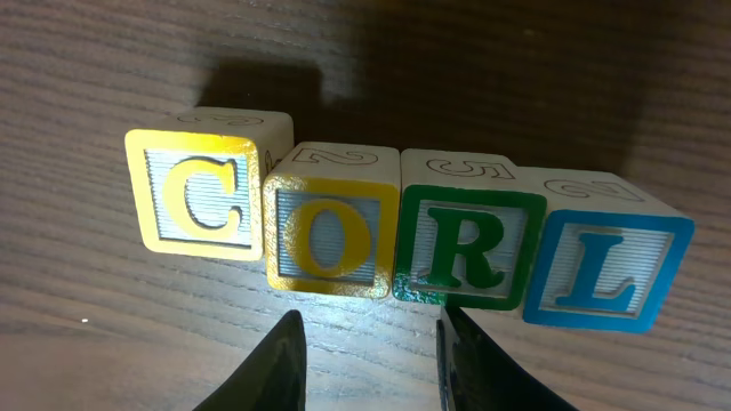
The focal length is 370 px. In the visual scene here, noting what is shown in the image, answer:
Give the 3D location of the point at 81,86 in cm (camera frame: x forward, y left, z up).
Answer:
(10.6, 8.1, 3.4)

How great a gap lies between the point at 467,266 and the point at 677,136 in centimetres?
7.0

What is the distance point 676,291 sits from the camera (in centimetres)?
11.5

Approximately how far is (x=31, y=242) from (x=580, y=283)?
6.74 inches

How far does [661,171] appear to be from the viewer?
102 millimetres

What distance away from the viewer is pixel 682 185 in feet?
0.34

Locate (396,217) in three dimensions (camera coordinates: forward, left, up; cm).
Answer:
(8.0, -0.8, -0.3)

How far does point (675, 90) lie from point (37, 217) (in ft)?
0.64

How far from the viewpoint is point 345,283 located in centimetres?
8.8

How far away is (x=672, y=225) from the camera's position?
0.08m

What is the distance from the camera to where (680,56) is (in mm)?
91

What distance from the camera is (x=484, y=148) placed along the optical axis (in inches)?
4.07

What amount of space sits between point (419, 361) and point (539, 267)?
71mm

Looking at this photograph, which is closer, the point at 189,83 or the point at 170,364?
the point at 189,83

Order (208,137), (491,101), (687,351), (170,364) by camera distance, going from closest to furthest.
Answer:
(208,137) < (491,101) < (687,351) < (170,364)

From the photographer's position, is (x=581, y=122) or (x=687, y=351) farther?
(x=687, y=351)

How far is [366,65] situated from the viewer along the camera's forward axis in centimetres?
9.8
